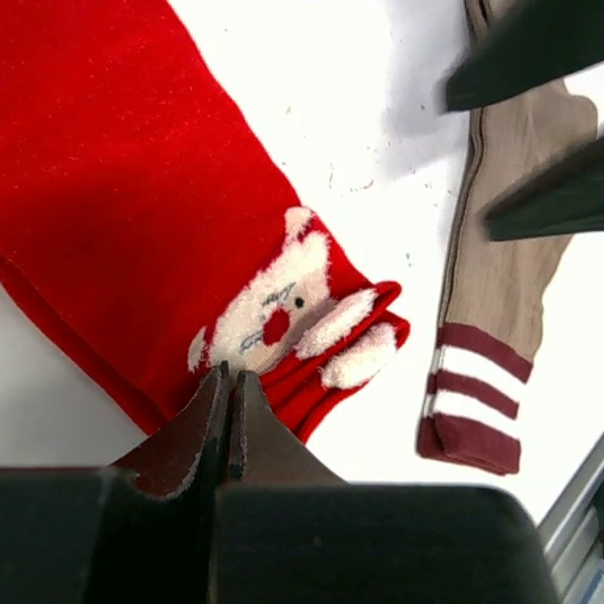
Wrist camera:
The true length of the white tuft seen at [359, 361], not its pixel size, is 27 millimetres.
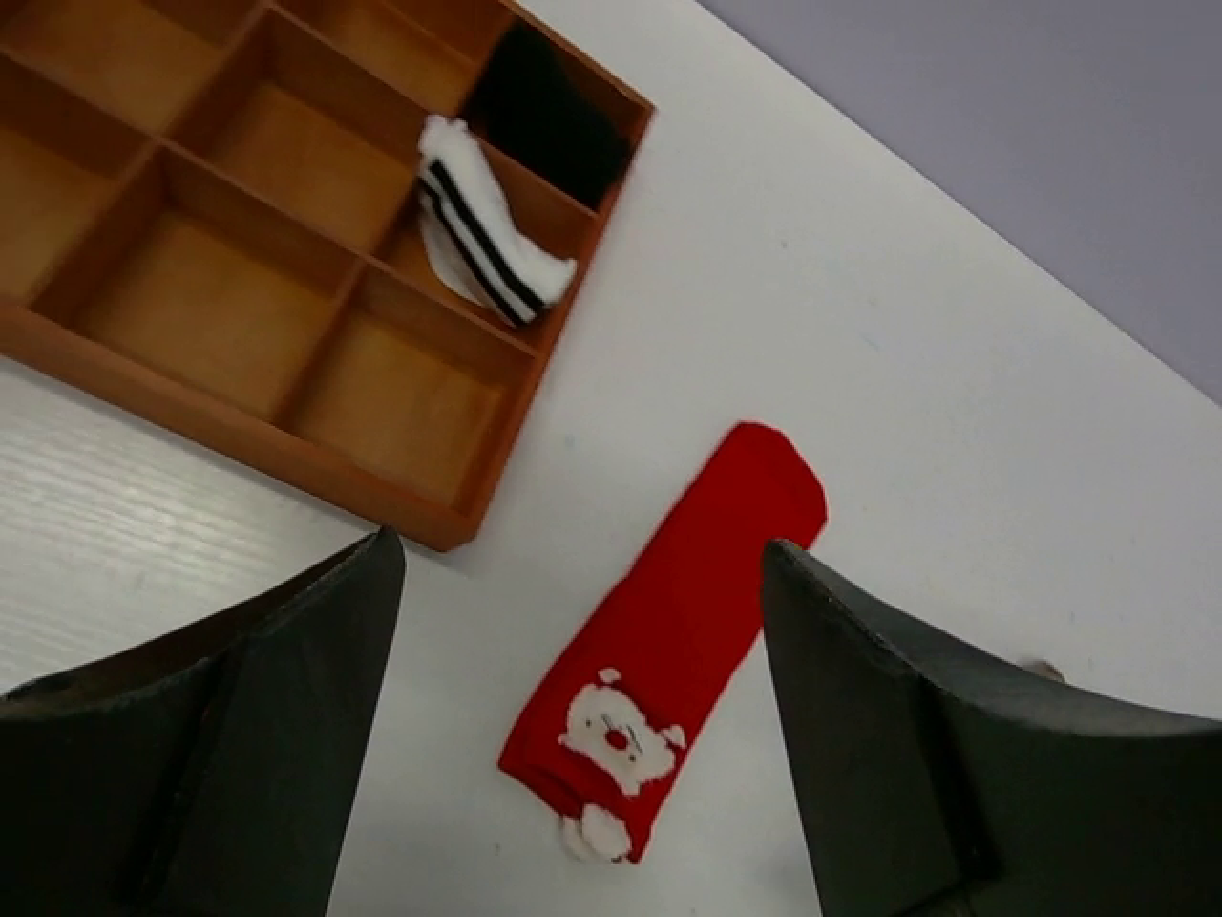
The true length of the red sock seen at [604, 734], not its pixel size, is 241 millimetres.
